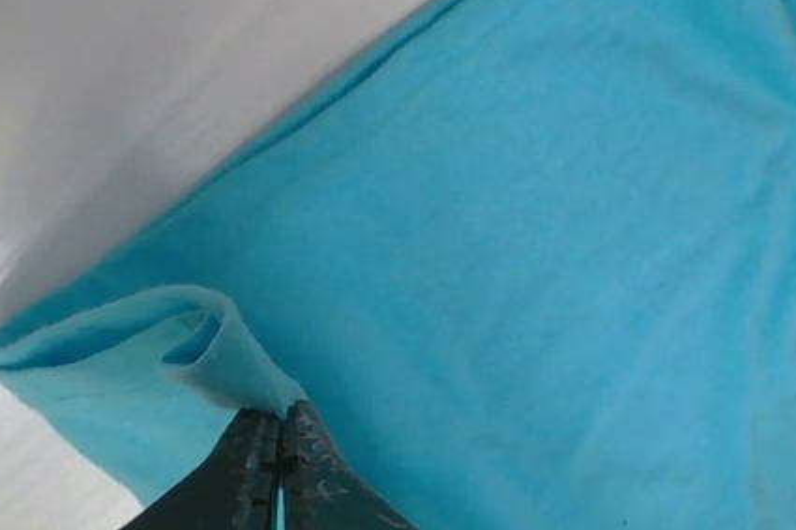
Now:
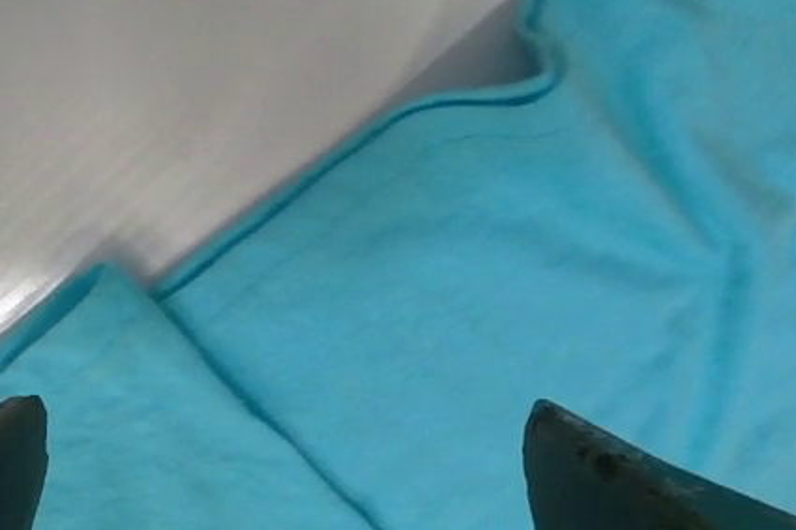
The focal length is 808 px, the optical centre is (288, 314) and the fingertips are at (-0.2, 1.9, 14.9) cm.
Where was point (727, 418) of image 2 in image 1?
out of view
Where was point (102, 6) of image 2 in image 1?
out of view
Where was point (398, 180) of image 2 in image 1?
out of view
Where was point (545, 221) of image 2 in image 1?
[674, 44]
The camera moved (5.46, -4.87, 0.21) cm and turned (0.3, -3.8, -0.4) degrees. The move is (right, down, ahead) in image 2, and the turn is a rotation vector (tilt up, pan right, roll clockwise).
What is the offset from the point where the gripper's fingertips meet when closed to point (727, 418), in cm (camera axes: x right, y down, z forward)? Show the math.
Same point in image 1: out of view, so can't triangulate
Depth ≈ 26.1 cm
Right of the camera = (x − centre x) × depth / focal length = (727 − 288) × 26.1 / 808 = 14.2 cm
Down from the camera = (y − centre y) × depth / focal length = (418 − 314) × 26.1 / 808 = 3.4 cm
From the fingertips = (right, down, depth) − fingertips = (14.2, 3.4, 26.1) − (-0.2, 1.9, 14.9) = (14.4, 1.5, 11.2) cm
Between the fingers? no
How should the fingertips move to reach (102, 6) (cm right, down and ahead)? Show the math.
Same point in image 1: out of view, so can't triangulate
Depth ≈ 16.6 cm
Right of the camera = (x − centre x) × depth / focal length = (102 − 288) × 16.6 / 808 = -3.8 cm
Down from the camera = (y − centre y) × depth / focal length = (6 − 314) × 16.6 / 808 = -6.3 cm
From the fingertips = (right, down, depth) − fingertips = (-3.8, -6.3, 16.6) − (-0.2, 1.9, 14.9) = (-3.6, -8.2, 1.7) cm
Between the fingers? no
